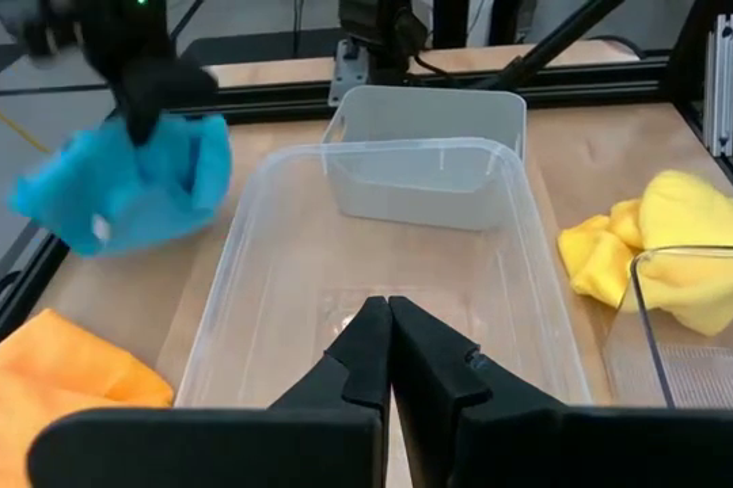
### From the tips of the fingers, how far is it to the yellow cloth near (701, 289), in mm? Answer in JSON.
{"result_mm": 329}

